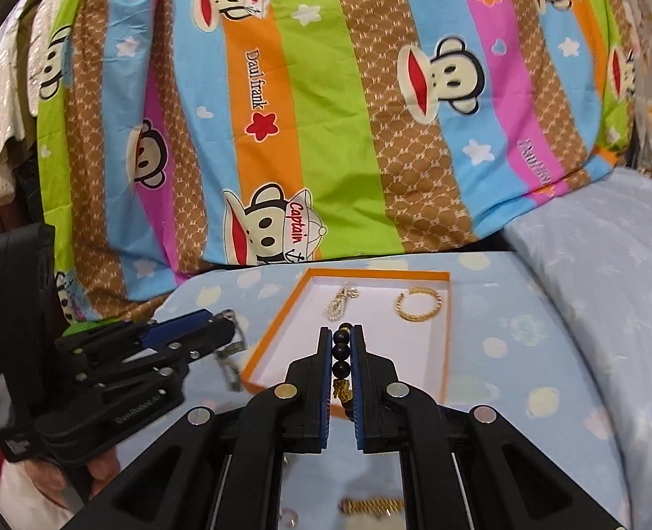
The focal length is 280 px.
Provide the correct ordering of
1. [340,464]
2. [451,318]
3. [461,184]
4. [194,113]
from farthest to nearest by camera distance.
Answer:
[194,113] > [461,184] > [451,318] > [340,464]

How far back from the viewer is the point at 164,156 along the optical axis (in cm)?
60.8

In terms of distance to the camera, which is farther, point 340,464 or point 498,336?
point 498,336

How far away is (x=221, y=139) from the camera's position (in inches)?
20.15

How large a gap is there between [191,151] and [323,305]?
1.562 ft

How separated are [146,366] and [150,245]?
0.62m

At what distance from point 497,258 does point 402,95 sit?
1.177 ft

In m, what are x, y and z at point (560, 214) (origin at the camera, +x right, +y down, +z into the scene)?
(0.407, -0.090, 0.359)

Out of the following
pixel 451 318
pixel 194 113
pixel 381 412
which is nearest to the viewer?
pixel 381 412

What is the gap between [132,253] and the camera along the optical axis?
57.0 centimetres

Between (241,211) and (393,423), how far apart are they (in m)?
0.52

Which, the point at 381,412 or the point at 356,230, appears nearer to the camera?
the point at 381,412

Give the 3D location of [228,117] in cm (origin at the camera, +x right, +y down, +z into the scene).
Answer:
(-20.8, -30.5, 50.5)

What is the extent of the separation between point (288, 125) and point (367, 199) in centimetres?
22.3

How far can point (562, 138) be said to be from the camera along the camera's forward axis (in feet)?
1.35

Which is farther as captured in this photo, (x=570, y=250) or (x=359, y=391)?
(x=570, y=250)

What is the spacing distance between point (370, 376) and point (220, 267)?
0.56m

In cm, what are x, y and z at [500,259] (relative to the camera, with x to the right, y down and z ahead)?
(27.2, -0.9, 38.0)

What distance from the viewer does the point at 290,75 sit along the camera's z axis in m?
0.49

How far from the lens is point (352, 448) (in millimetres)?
216

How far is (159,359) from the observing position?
11.7cm

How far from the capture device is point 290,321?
36.9 centimetres

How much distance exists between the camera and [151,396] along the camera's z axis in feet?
0.31
